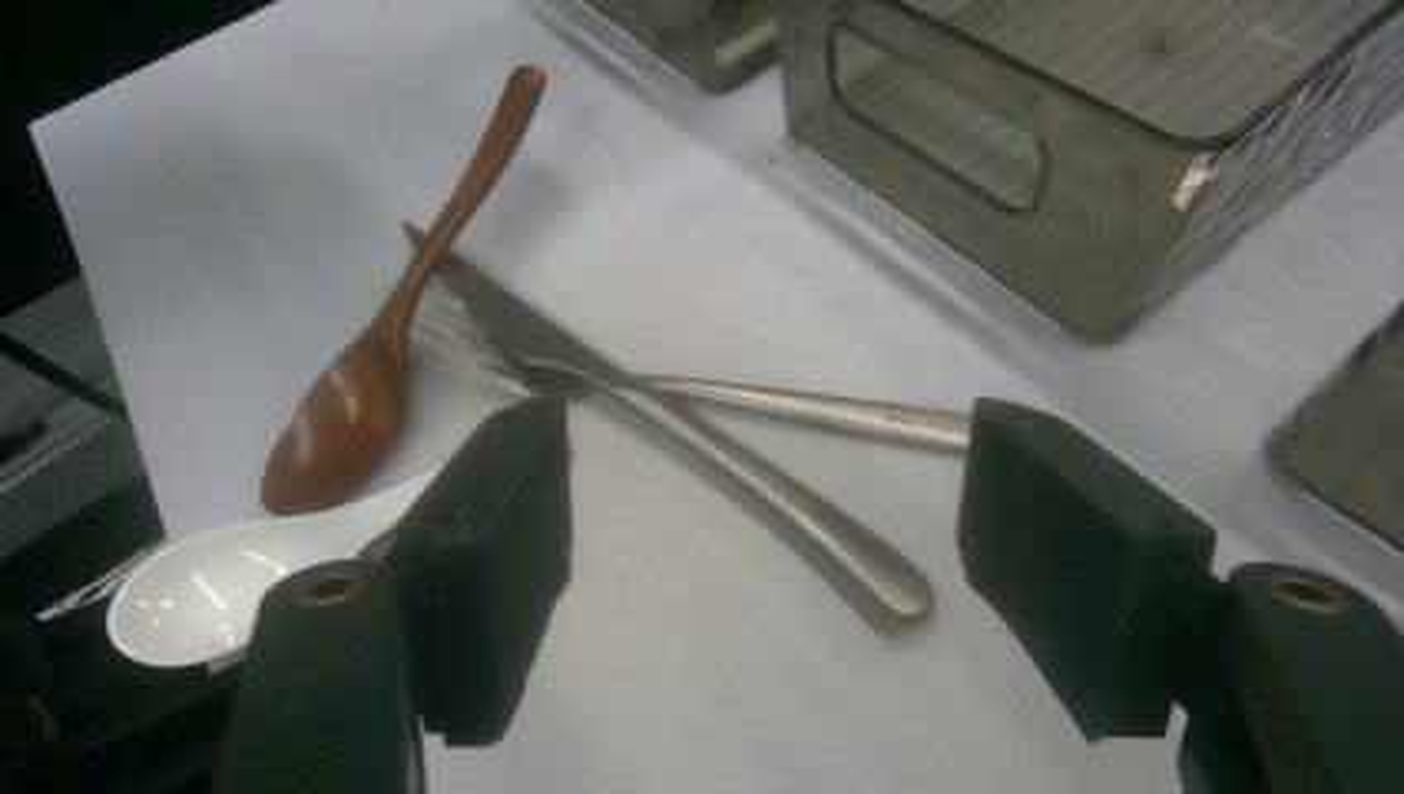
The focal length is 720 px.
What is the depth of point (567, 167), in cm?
30.2
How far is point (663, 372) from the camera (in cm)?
24.0
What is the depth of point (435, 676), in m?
0.068
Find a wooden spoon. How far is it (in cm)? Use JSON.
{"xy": [332, 438], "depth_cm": 22.9}
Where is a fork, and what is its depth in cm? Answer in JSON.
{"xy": [932, 428], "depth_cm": 20.9}
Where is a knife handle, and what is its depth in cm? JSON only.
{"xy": [889, 577], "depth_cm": 18.5}
